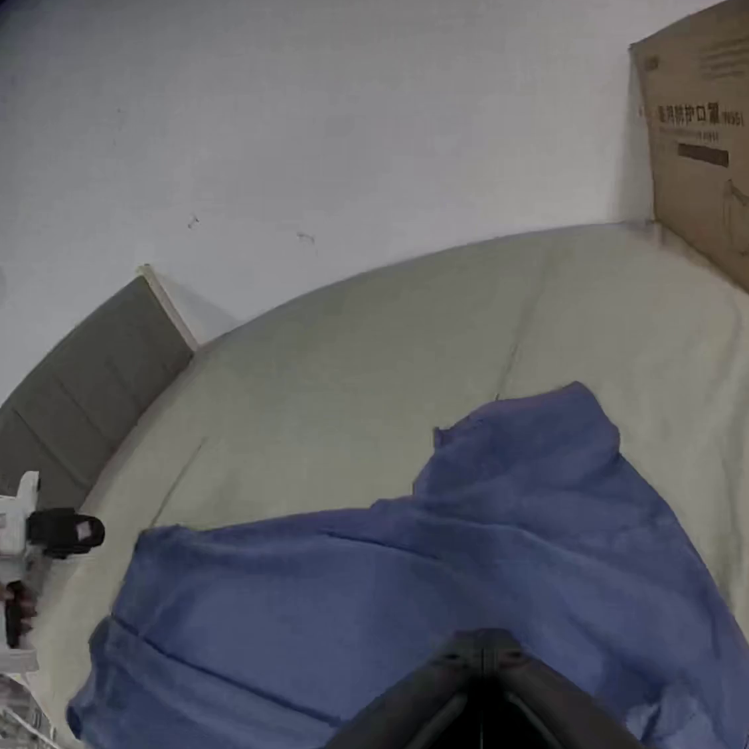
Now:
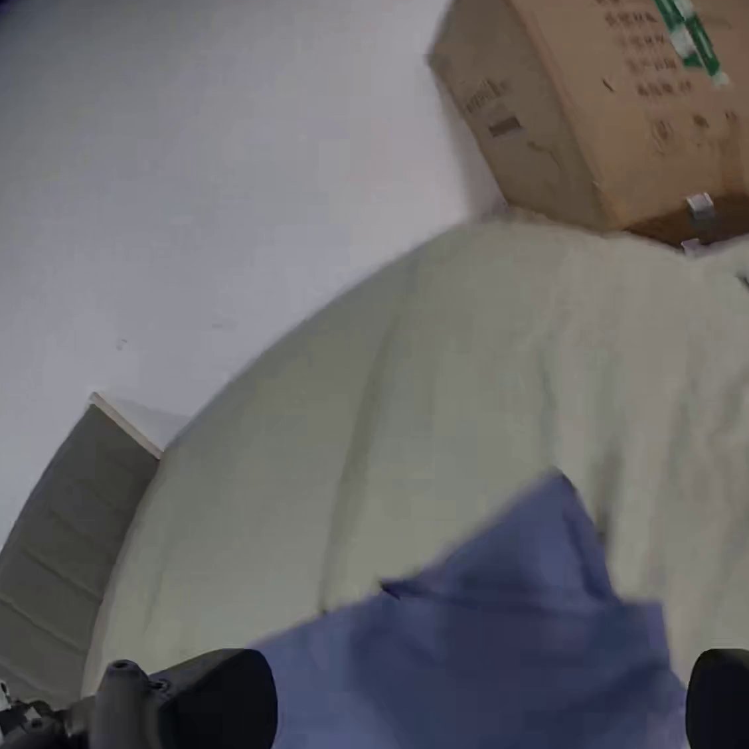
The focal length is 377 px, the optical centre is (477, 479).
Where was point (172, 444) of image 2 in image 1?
[215, 341]
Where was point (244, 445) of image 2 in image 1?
[305, 388]
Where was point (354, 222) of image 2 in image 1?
[493, 181]
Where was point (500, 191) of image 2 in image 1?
[653, 207]
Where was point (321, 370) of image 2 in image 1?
[424, 334]
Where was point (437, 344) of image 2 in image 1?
[593, 370]
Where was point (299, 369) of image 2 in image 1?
[392, 320]
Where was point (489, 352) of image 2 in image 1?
[662, 415]
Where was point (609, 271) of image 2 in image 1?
out of view
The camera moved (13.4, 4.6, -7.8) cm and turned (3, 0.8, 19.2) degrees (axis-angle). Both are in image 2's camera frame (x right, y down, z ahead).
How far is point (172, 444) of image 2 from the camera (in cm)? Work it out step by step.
In image 1: (215, 341)
Lens distortion: too large to triangulate
Depth ≈ 111.4 cm
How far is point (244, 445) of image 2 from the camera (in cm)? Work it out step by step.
In image 1: (305, 388)
Lens distortion: too large to triangulate
Depth ≈ 63.1 cm
